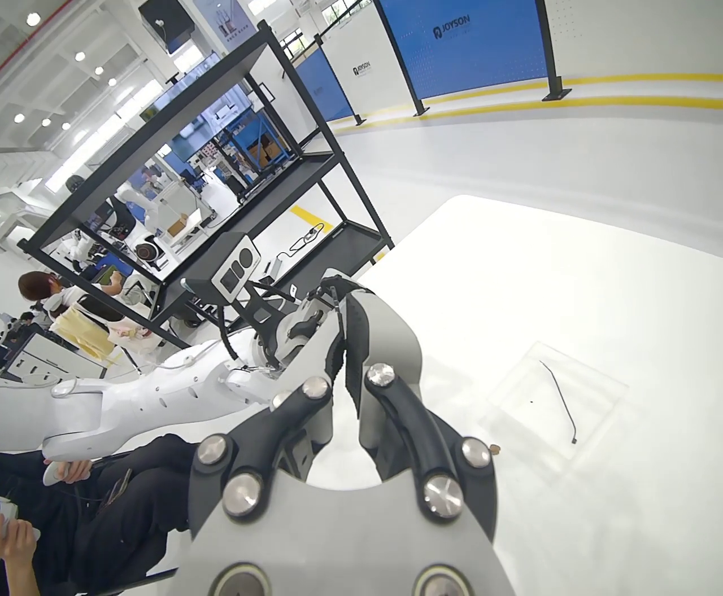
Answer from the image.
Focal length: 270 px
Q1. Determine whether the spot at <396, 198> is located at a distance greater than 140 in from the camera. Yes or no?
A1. No

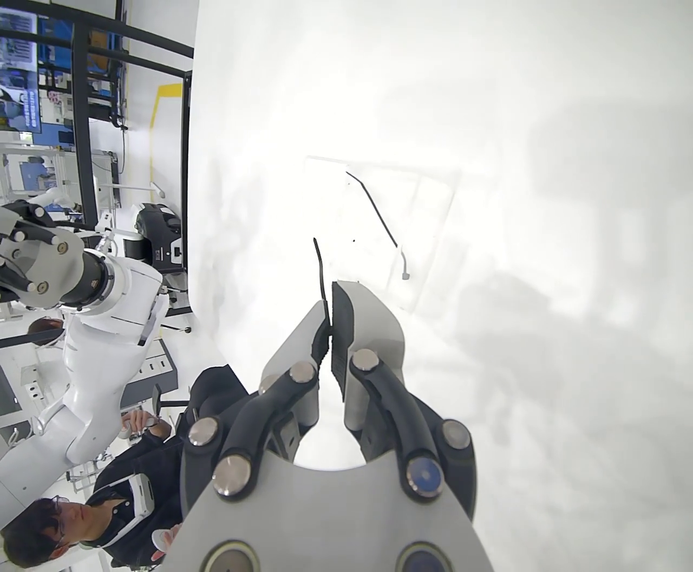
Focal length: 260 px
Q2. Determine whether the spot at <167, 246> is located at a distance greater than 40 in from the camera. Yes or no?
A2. Yes

